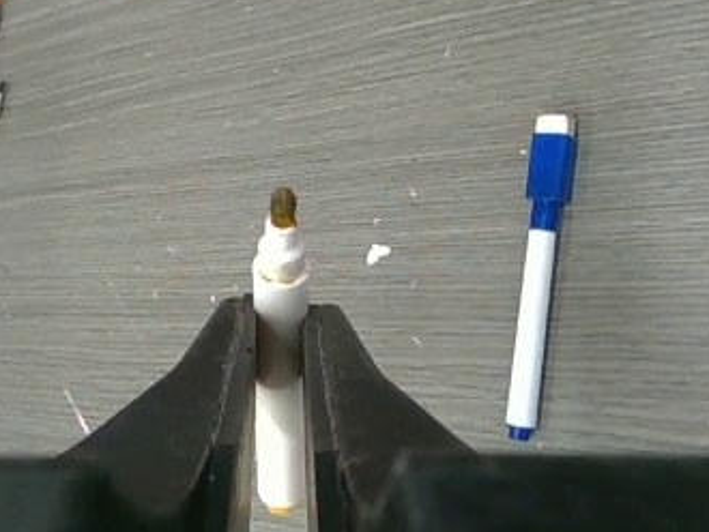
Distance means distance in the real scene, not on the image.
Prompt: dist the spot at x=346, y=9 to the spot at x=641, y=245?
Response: about 153 mm

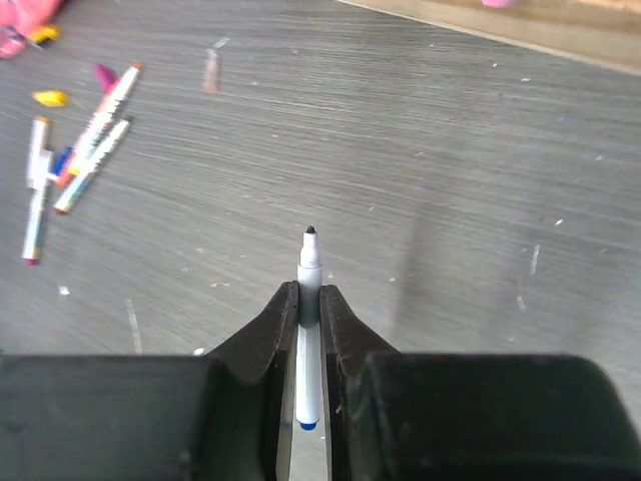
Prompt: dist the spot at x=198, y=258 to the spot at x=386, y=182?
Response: about 169 mm

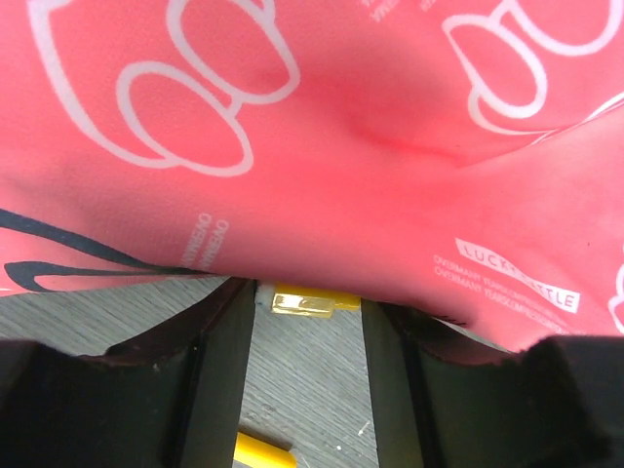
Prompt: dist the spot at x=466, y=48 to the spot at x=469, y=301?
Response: about 51 mm

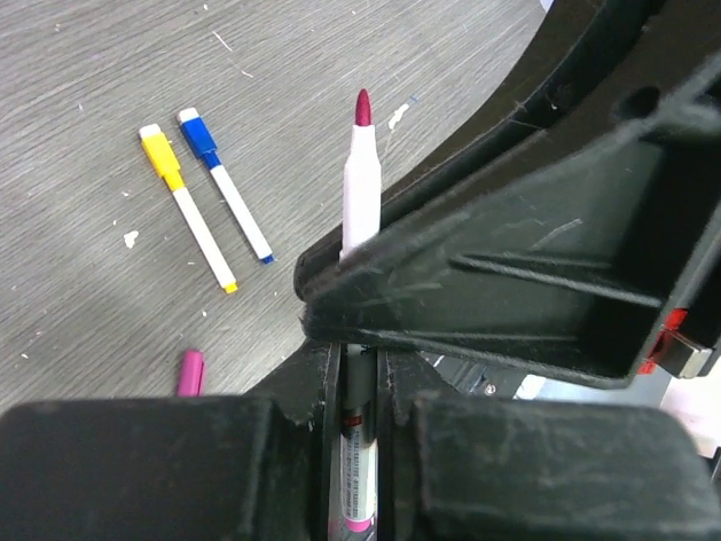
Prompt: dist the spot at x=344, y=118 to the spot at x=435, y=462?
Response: about 346 mm

